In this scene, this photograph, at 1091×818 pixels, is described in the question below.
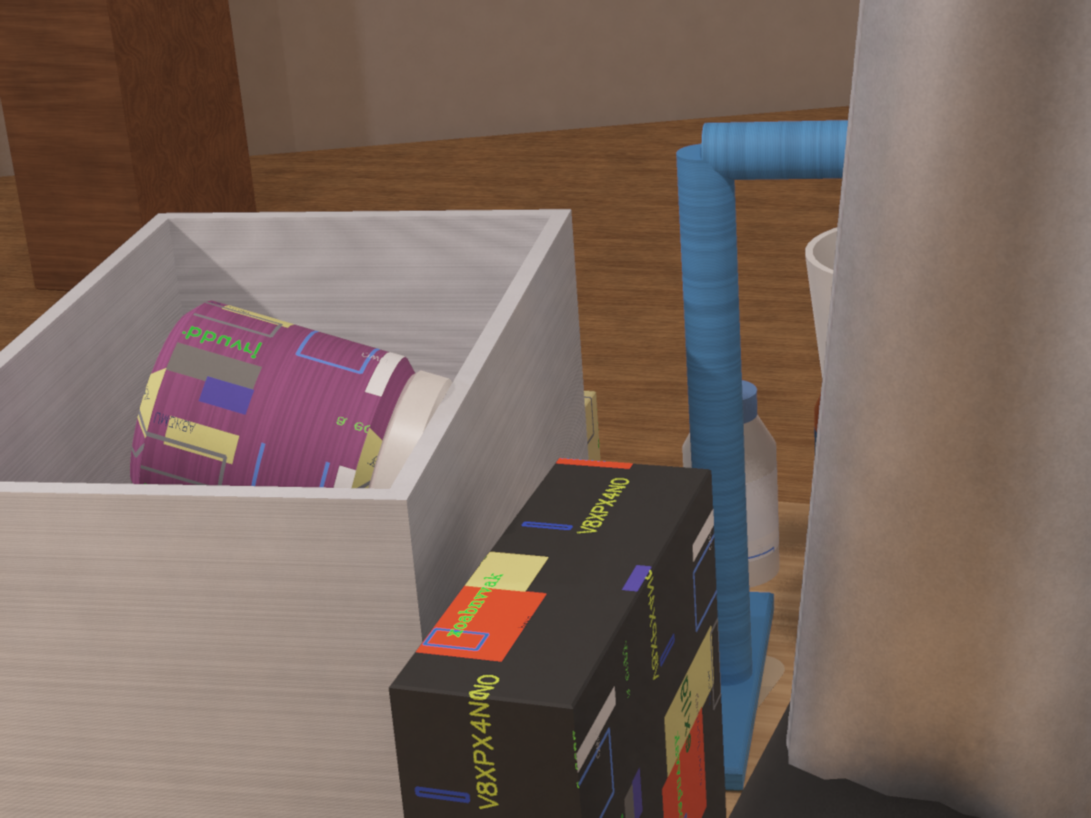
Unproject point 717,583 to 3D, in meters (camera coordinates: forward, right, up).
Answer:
(0.911, 0.077, -0.079)

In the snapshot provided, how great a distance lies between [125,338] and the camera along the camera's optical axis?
910 millimetres

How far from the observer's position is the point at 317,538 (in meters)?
0.668

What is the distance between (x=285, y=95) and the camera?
415.9 cm

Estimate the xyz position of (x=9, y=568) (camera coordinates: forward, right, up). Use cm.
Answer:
(69.6, -18.4, -5.5)

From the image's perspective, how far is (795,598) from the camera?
1027 mm

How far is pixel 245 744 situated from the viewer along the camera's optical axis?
2.321ft

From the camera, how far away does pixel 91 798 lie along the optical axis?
730 millimetres

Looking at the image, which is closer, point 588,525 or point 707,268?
point 588,525

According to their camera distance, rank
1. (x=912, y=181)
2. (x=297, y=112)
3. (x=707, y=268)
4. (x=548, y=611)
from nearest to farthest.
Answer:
(x=912, y=181) < (x=548, y=611) < (x=707, y=268) < (x=297, y=112)

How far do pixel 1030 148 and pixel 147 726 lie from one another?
425mm

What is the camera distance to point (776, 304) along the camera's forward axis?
10.475 ft

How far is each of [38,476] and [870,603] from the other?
1.520ft

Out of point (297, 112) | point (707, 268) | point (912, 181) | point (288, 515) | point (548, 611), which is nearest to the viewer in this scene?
point (912, 181)

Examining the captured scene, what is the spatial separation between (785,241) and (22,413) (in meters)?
2.742

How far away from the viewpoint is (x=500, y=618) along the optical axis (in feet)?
2.046

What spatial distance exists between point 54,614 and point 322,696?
0.321ft

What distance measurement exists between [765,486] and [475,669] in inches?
17.69

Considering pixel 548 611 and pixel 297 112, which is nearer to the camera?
pixel 548 611

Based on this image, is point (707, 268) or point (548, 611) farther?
point (707, 268)

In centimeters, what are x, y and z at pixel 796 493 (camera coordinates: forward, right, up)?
(256.8, 31.9, -10.8)

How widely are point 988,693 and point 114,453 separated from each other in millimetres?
534

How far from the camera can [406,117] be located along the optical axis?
418.9cm
